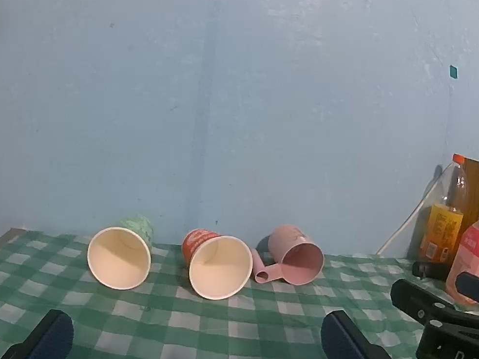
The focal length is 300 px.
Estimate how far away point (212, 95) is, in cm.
47.2
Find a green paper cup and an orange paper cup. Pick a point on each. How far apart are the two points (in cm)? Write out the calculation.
Green paper cup: pixel (120, 250), depth ≈ 41.6 cm
Orange paper cup: pixel (217, 259), depth ≈ 42.3 cm
Gap across the image ≈ 13.9 cm
Depth gap = 42.3 − 41.6 = 0.7 cm
Distance = √(gap across the image² + depth gap²) = √(13.9² + 0.7²) = 13.9 cm
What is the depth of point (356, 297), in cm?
42.3
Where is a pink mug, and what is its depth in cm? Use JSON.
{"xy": [298, 257], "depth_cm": 48.5}
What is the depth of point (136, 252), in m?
0.412
